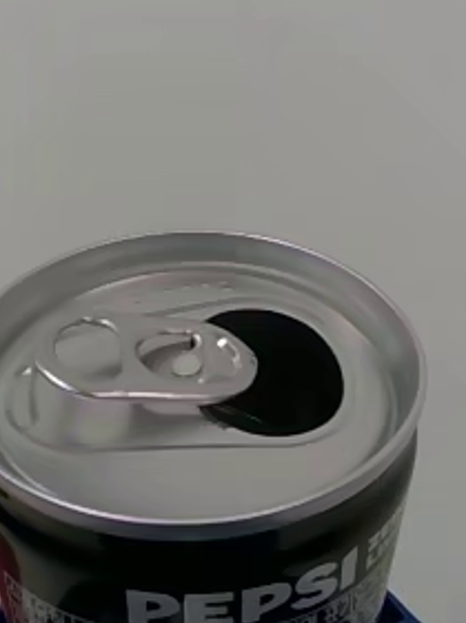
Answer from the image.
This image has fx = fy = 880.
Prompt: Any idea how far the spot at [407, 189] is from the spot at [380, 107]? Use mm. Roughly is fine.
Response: Approximately 22 mm.

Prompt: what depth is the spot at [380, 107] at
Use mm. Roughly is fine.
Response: Roughly 227 mm.

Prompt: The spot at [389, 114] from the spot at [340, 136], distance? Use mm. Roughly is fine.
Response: About 14 mm apart.

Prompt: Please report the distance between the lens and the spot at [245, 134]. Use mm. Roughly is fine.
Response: The camera is 244 mm from the spot at [245, 134].

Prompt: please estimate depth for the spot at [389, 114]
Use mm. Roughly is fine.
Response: Around 227 mm.

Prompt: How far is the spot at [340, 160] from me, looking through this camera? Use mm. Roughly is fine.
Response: Roughly 235 mm.

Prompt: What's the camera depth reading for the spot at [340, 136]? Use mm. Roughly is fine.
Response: It's 233 mm away.

